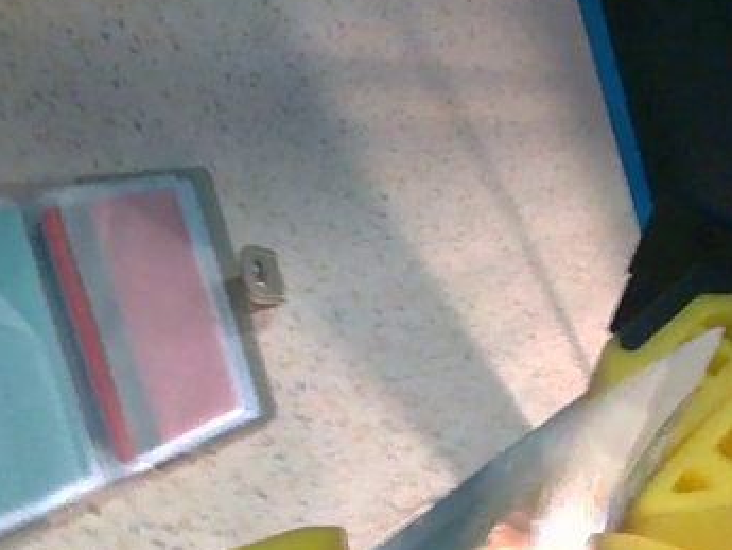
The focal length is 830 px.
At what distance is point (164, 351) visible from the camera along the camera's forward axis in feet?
0.967

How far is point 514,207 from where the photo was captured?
528 millimetres

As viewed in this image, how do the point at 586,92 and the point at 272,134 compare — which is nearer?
the point at 272,134

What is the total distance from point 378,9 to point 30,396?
29.0 centimetres

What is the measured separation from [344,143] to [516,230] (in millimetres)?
162

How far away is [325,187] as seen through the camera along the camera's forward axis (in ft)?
1.285

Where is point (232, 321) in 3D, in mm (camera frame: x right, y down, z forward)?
(-50, 18, 324)

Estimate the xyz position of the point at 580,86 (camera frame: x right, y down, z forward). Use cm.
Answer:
(17.4, -15.3, 65.4)

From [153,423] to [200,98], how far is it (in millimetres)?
135

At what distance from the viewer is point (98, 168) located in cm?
30.1

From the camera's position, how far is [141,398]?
0.284 m

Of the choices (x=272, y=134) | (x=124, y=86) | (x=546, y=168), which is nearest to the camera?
(x=124, y=86)

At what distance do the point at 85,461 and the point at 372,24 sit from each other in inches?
11.01

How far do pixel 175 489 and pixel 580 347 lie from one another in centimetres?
34.1

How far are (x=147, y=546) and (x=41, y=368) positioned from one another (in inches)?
2.85

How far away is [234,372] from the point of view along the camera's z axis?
1.050 feet

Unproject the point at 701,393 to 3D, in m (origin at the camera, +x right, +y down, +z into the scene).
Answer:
(0.064, 0.023, 0.152)

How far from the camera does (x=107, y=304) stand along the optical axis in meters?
0.280

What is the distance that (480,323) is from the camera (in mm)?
470

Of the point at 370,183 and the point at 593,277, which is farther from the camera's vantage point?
the point at 593,277

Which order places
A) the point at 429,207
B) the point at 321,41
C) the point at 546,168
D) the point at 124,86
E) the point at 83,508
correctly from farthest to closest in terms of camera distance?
the point at 546,168
the point at 429,207
the point at 321,41
the point at 124,86
the point at 83,508

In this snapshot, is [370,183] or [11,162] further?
[370,183]

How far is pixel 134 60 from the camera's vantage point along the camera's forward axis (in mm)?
323
